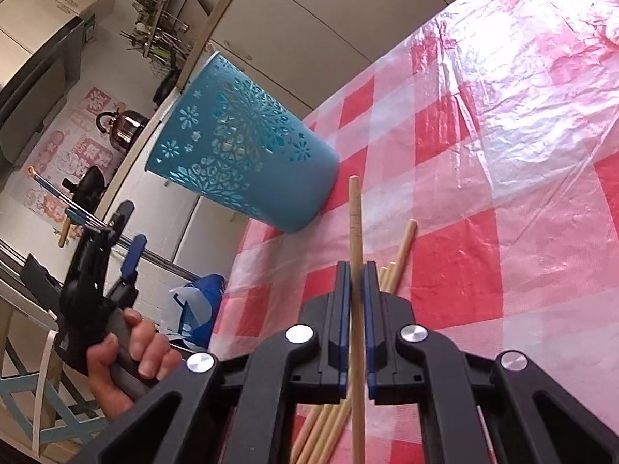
The estimated depth of the teal holder at (246, 154) from the camera is 24.4 centimetres.
The physical width of the teal holder at (246, 154) comes out to 10.5 centimetres.
The counter at (210, 31) is at a depth of 106.0 centimetres.
